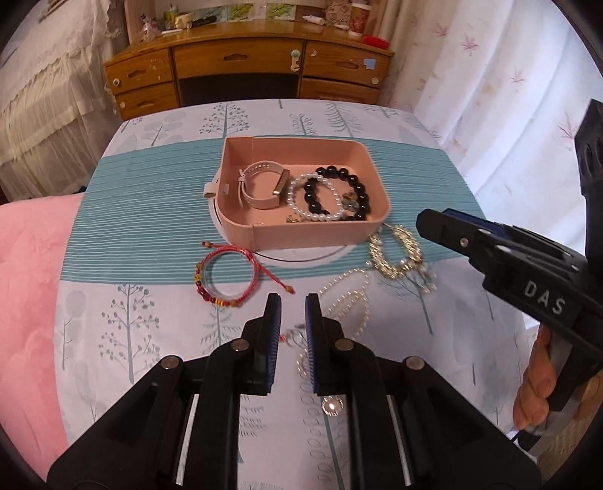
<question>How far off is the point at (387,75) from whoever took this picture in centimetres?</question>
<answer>71.4</answer>
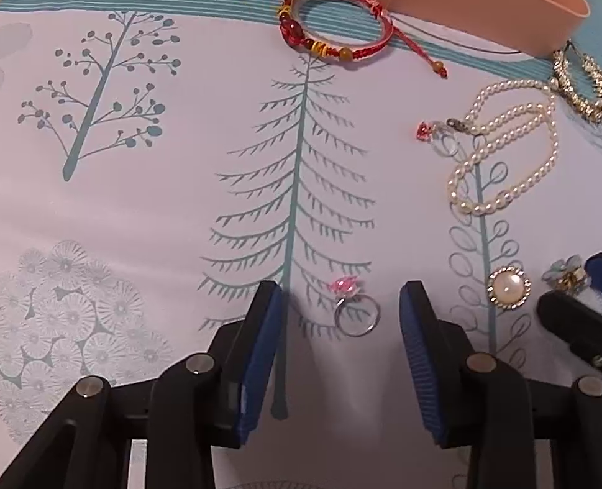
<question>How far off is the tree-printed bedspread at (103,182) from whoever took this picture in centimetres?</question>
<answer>14.3</answer>
